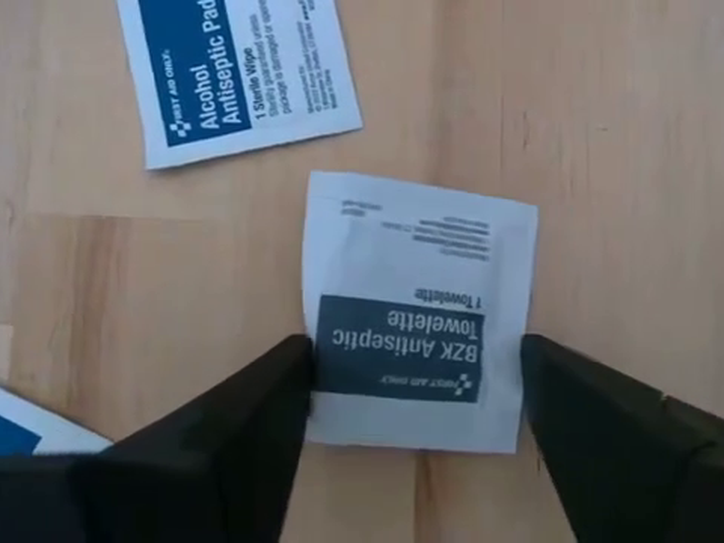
What is the distance between the camera and the spot at pixel column 159, row 193?
10.2cm
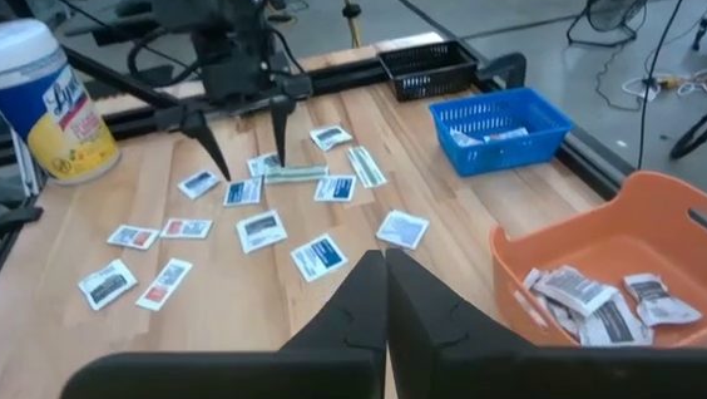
What is the distance between the camera and the spot at pixel column 675, row 99?
211.7cm
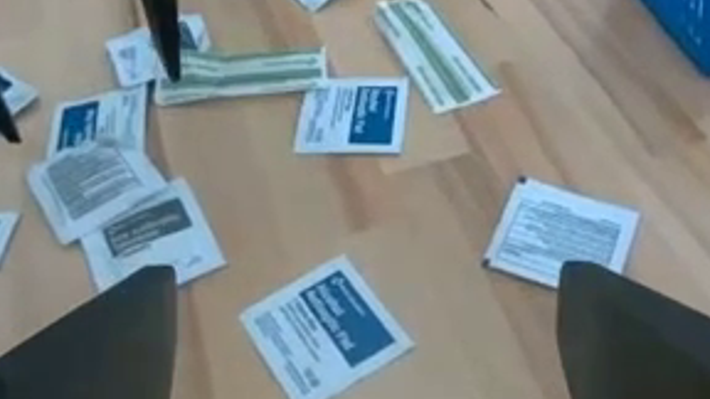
What is the distance between the camera and the spot at pixel column 11, row 286?
33.2cm
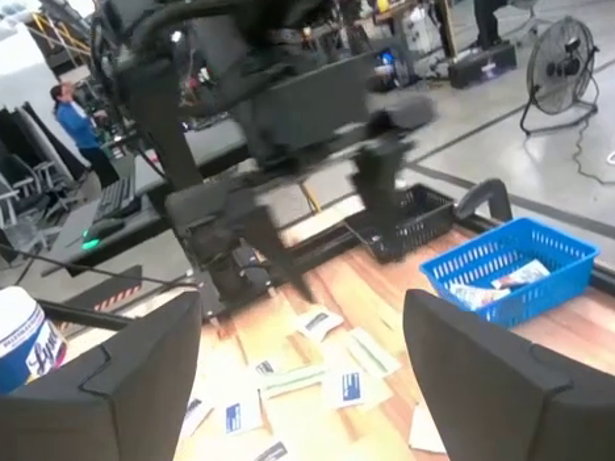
What is the distance between the camera and the spot at pixel column 358, row 435?
43.0cm
